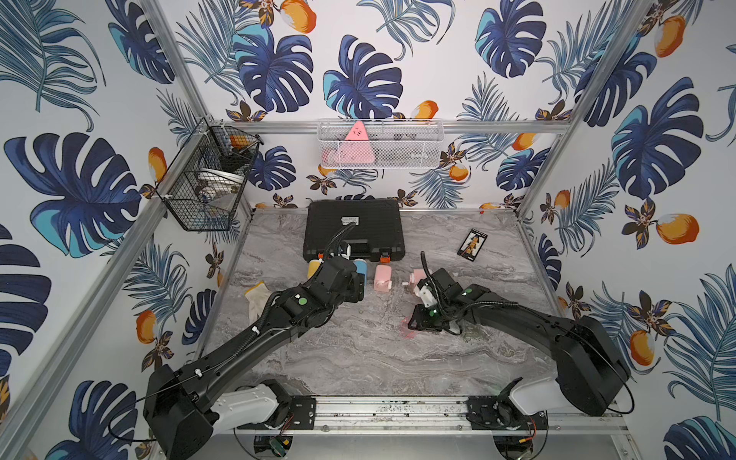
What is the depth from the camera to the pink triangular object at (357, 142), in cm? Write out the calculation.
Edge pixels: (357, 120), (357, 163)
True size ~ 13.2 cm
Apparent size = 163 - 120 = 43 px
Focal length ~ 290 px
Distance from the camera = focal length * true size / apparent size = 290 * 13.2 / 43 = 89.0 cm
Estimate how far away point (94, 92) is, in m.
0.57
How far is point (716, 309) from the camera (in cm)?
54.6
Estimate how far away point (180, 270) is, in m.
0.84
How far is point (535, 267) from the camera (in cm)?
109.0
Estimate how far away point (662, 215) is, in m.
0.65
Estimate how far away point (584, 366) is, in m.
0.43
